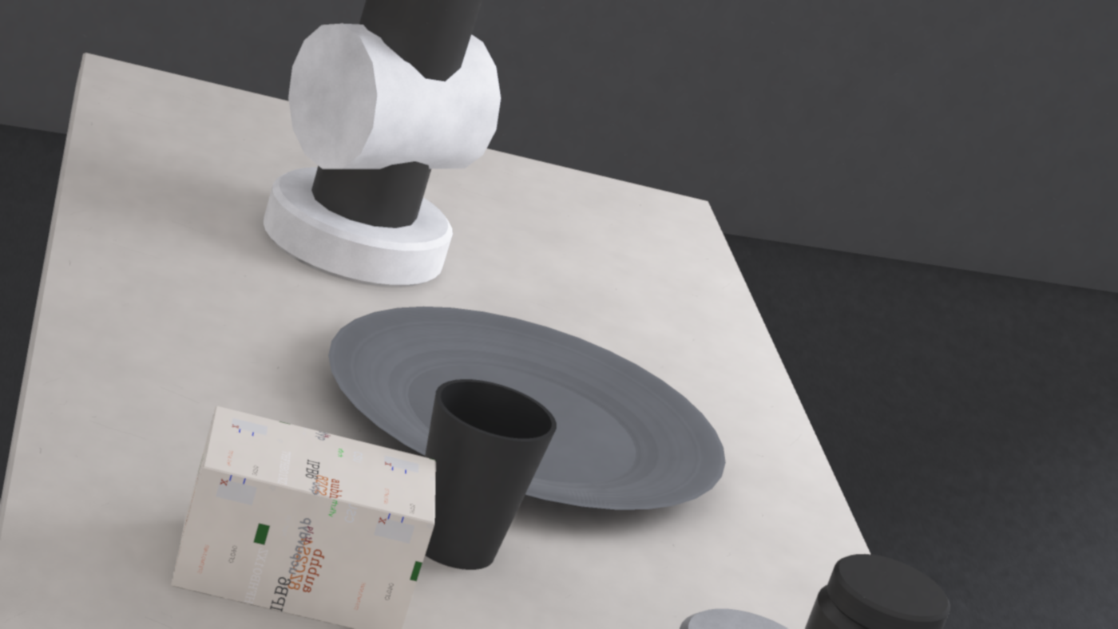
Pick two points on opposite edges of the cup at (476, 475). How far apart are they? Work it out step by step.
Actual size ≈ 6.0 cm
Edge pixels: (425, 451), (522, 497)
Size in the image = √((522 - 425)² + (497 - 451)²) = 107 px
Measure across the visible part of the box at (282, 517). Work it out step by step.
Actual size ≈ 12.5 cm
Edge pixels: (192, 495), (425, 553)
Size in the image = √((425 - 192)² + (553 - 495)²) = 240 px
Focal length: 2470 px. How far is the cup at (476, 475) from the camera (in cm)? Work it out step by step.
Depth = focal length · actual size / size in the image = 2470 · 6.0 / 107 = 138.5 cm
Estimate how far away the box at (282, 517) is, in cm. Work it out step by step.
Depth = focal length · actual size / size in the image = 2470 · 12.5 / 240 = 128.6 cm
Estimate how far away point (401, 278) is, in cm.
174.7
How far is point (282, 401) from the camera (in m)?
1.53
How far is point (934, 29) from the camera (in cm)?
449.6
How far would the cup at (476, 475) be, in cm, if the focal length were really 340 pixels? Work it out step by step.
Depth = focal length · actual size / size in the image = 340 · 6.0 / 107 = 19.1 cm
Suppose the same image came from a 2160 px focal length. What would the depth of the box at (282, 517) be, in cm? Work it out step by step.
Depth = focal length · actual size / size in the image = 2160 · 12.5 / 240 = 112.5 cm
